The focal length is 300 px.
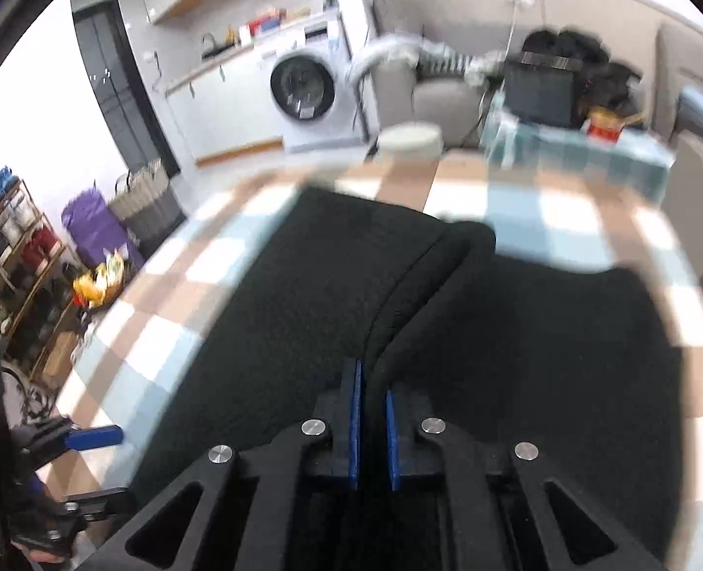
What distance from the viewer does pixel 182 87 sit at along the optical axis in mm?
2227

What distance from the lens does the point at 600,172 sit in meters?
0.636

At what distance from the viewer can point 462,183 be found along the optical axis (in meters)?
0.341

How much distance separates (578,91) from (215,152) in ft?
10.062

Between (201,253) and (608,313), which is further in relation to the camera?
(201,253)

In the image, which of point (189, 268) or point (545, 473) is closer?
point (545, 473)

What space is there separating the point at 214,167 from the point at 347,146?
155.0 cm

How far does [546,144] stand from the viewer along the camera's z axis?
0.679 meters

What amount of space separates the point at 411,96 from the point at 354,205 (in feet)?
5.198

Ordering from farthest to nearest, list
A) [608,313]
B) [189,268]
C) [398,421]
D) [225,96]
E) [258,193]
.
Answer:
[225,96] > [258,193] > [189,268] > [608,313] > [398,421]

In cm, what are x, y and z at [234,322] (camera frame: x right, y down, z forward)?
(-7.4, 2.3, 17.9)

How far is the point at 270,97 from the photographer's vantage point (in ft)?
6.591

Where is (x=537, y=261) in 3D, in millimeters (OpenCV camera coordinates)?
(153, -21, 214)

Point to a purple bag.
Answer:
(96, 226)

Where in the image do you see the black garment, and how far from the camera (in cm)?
[283,290], 18.0 cm

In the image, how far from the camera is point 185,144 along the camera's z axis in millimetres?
2752

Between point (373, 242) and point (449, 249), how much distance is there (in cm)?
4.6

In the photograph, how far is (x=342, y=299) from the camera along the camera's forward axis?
160 mm

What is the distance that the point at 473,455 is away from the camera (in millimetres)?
58
